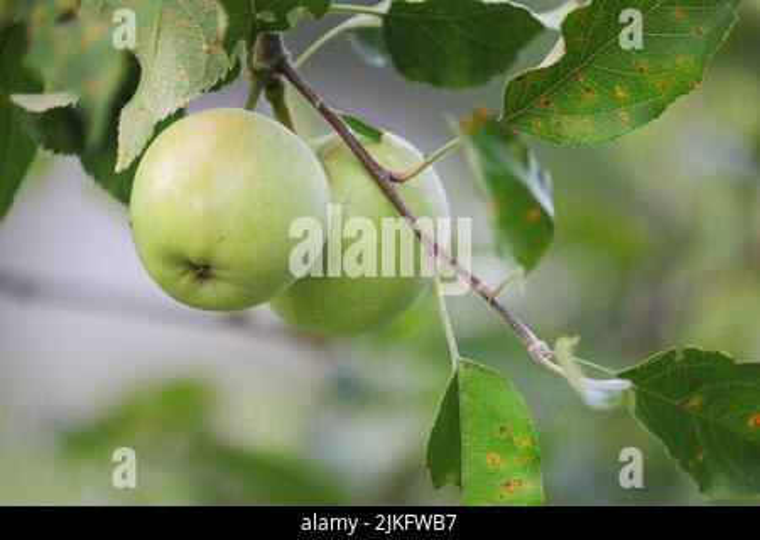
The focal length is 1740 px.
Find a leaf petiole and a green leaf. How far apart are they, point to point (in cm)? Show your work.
Leaf petiole: pixel (428, 161), depth: about 60.8 cm
Green leaf: pixel (510, 189), depth: about 53.4 cm
Offset in the image plane: about 2.7 cm
Depth offset = 60.8 - 53.4 = 7.4 cm
Distance = sqrt(offset in the image plane^2 + depth offset^2) = sqrt(2.7^2 + 7.4^2) = 7.9 cm
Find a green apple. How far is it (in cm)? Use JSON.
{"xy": [223, 208], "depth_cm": 58.1}
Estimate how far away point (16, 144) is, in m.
0.677
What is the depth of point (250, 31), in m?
0.598
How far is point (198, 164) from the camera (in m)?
0.582
